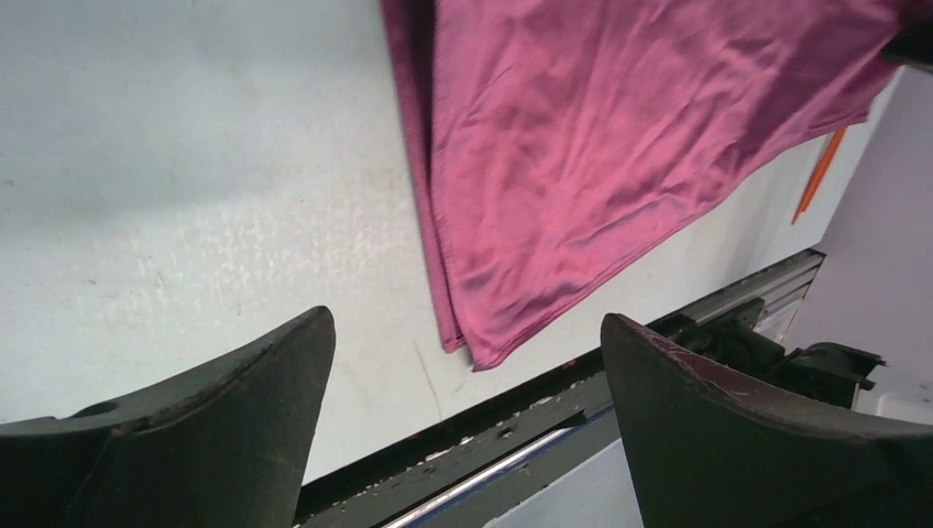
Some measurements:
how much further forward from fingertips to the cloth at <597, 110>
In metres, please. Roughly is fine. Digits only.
0.16
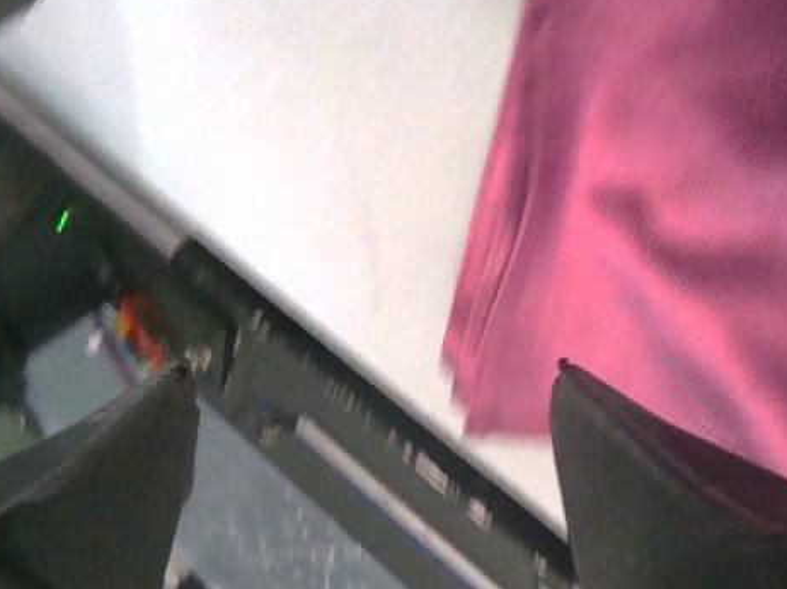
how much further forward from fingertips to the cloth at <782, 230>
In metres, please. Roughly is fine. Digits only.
0.02
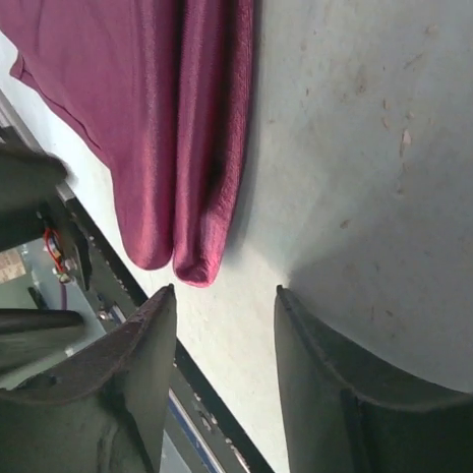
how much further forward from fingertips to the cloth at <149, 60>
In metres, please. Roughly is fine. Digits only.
0.04
